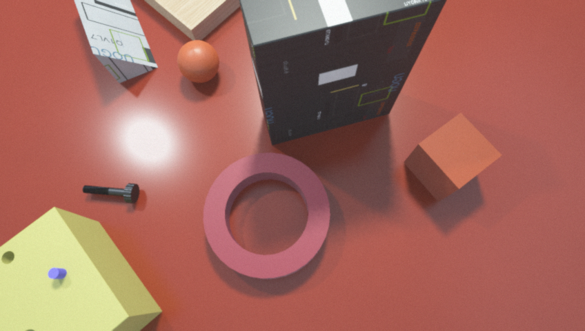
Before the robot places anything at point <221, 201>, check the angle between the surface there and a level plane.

0°

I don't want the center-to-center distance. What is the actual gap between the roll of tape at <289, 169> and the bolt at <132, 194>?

2.9 in

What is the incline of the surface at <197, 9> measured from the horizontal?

0°

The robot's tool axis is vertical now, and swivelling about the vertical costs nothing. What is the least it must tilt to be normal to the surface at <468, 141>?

0°

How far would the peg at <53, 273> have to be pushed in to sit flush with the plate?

0.4 in

